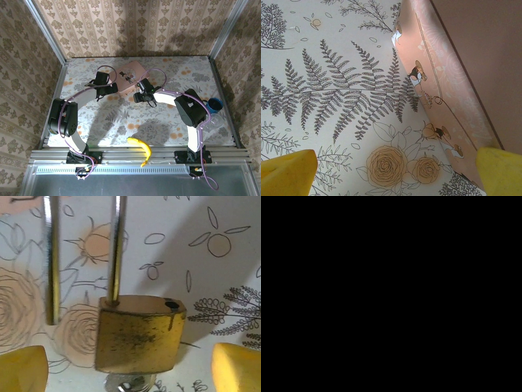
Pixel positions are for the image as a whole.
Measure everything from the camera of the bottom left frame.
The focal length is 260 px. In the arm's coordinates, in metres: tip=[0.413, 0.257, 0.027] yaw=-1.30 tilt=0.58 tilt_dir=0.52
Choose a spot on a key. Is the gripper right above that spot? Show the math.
Key: pixel (127, 386)
Where the gripper would land: (129, 357)
Gap right in the image ≈ -0.003 m
Gap up in the image ≈ -0.013 m
Image right, in the arm's axes = (cos(yaw), sin(yaw)) = (cos(-1.30), sin(-1.30)) = (0.267, -0.964)
Image up, in the arm's axes = (-sin(yaw), cos(yaw)) = (0.964, 0.267)
Move = gap right × image right + gap up × image up = -0.003 × (0.267, -0.964) + (-0.013) × (0.964, 0.267) = (-0.013, -0.001) m
Target = tip + move = (0.413, 0.257) + (-0.013, -0.001) = (0.400, 0.256) m
Length of the move = √((-0.013)² + (-0.001)²) = 0.013 m
Lined up (within 0.02 m)? 0.013 < 0.02, so yes
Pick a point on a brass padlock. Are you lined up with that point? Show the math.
Brass padlock: pixel (139, 333)
Where the gripper would land: (129, 357)
Gap right in the image ≈ 0.005 m
Gap up in the image ≈ 0.010 m
Image right, in the arm's axes = (cos(yaw), sin(yaw)) = (cos(-1.30), sin(-1.30)) = (0.267, -0.964)
Image up, in the arm's axes = (-sin(yaw), cos(yaw)) = (0.964, 0.267)
Move = gap right × image right + gap up × image up = 0.005 × (0.267, -0.964) + 0.010 × (0.964, 0.267) = (0.011, -0.002) m
Target = tip + move = (0.413, 0.257) + (0.011, -0.002) = (0.424, 0.255) m
Length of the move = √(0.011² + (-0.002)²) = 0.011 m
Lined up (within 0.02 m)? 0.011 < 0.02, so yes
